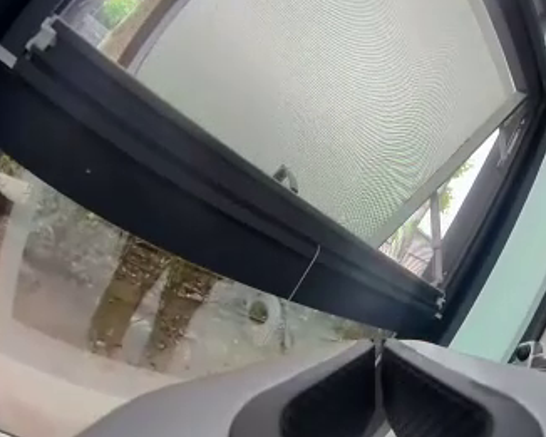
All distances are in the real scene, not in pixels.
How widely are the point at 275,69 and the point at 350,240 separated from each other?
1.305ft

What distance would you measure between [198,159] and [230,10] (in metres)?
0.390

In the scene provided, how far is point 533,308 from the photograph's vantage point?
1.162 metres

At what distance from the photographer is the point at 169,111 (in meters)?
0.246

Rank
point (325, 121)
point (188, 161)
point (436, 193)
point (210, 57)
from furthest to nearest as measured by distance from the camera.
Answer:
1. point (436, 193)
2. point (325, 121)
3. point (210, 57)
4. point (188, 161)

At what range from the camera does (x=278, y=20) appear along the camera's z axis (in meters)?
0.457

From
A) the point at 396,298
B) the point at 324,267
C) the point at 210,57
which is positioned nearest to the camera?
the point at 324,267

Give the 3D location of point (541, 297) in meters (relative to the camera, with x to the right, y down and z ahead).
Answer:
(1.961, 0.646, 1.135)

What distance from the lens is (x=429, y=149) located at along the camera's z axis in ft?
2.048

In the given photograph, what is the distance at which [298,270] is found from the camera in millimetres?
338

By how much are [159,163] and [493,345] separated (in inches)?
71.11

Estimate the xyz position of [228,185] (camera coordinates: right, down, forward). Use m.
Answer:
(-0.047, -0.035, 0.282)

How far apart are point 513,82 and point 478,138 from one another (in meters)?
0.240

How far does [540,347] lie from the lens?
0.420 ft

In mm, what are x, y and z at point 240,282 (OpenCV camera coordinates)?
(-42, 78, 326)

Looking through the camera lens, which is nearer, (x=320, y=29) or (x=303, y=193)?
(x=320, y=29)

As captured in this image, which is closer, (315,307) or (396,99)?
(315,307)

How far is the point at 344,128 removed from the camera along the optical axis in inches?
22.98

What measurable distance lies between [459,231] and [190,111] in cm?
72.4

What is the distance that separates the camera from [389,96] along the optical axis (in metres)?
0.545

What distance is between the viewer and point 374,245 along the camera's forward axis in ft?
2.462

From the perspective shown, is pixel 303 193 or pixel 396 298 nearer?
pixel 396 298

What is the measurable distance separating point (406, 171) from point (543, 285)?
72.25 inches
